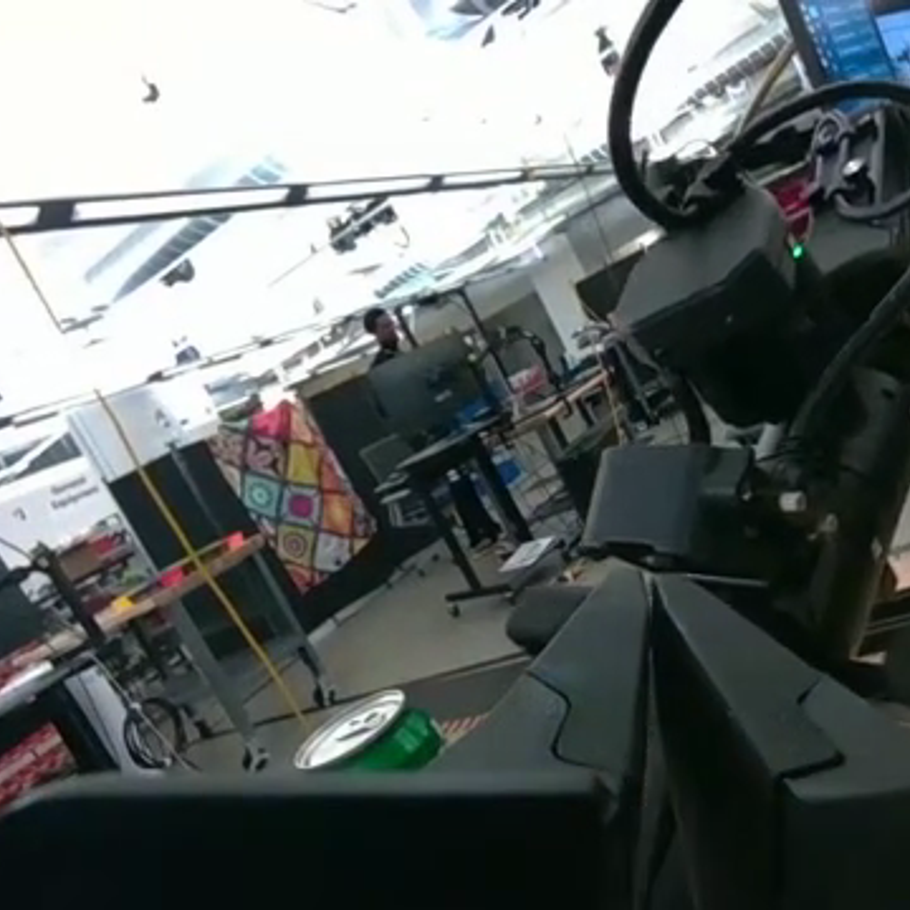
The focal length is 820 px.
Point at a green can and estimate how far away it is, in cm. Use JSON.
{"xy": [377, 736], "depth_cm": 34.8}
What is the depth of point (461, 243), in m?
5.419
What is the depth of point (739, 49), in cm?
476.4
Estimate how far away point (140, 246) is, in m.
4.860
